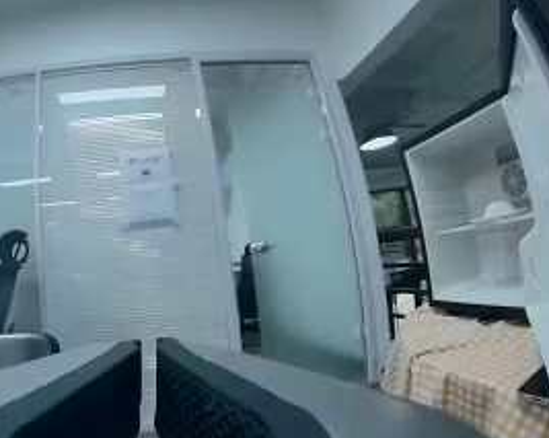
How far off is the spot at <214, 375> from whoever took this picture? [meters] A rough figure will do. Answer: 0.08
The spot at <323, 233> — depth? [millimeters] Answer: 2364
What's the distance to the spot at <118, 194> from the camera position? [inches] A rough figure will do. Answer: 66
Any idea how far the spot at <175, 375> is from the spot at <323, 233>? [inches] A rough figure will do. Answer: 91
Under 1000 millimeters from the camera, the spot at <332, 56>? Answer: Nope
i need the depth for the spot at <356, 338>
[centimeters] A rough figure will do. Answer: 224
